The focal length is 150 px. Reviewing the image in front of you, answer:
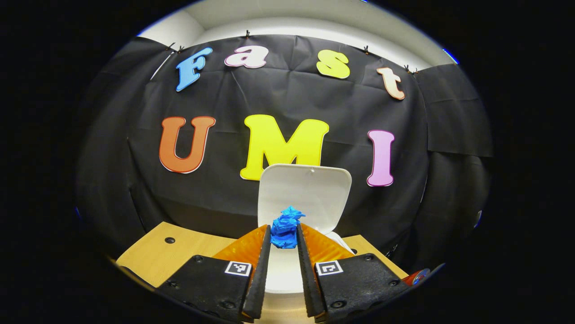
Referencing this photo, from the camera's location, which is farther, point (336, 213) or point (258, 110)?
point (258, 110)

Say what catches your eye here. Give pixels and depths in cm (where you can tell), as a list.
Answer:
- table (148, 258)
- blue crumpled paper (285, 228): 12.9 cm
- white bin (282, 273)

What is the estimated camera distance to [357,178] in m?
0.572

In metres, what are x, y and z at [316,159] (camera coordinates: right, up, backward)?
(0.128, 0.020, -0.589)

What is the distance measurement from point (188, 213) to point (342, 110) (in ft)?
2.929

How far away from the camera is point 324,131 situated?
1.901 feet

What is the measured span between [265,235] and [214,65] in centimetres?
80.1

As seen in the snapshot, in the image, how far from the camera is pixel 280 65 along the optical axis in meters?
0.529

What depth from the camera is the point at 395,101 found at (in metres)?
0.562

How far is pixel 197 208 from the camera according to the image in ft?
1.736

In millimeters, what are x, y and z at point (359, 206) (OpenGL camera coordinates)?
(344, -225, -589)

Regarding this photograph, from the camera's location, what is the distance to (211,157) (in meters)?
0.529

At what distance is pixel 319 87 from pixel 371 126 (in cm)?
32.0

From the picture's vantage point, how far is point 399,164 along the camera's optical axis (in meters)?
0.584

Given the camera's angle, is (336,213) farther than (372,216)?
No

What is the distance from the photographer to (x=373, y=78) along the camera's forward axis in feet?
1.821

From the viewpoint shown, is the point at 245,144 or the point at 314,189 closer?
the point at 314,189

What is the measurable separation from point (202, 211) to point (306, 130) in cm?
60.5
